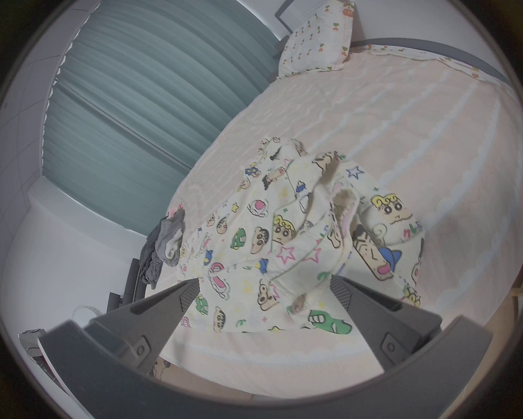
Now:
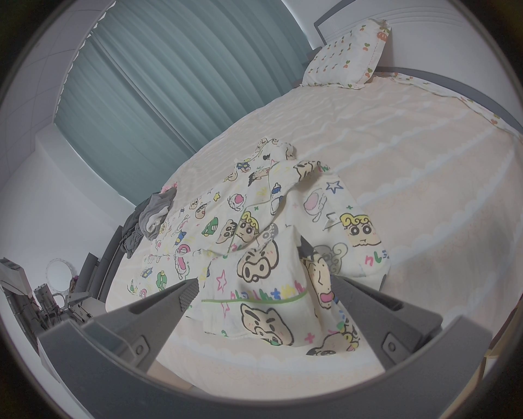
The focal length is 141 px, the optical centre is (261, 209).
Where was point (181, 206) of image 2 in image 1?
[195, 225]
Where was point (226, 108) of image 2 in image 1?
[209, 118]
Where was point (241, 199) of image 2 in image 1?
[262, 205]
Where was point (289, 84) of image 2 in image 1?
[265, 79]
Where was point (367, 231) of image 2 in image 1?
[398, 207]
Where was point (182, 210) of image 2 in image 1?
[200, 229]
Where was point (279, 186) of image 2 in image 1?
[302, 183]
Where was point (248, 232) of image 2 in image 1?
[285, 235]
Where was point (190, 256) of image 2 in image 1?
[225, 273]
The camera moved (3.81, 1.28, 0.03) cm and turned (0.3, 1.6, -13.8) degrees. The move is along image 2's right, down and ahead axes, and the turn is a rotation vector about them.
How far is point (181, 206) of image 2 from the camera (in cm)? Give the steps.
Match in image 1: (195, 225)
Lens distortion: too large to triangulate
Depth ≈ 50.0 cm
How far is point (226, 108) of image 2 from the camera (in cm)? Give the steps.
Match in image 1: (209, 118)
Lens distortion: too large to triangulate
Depth ≈ 126.3 cm
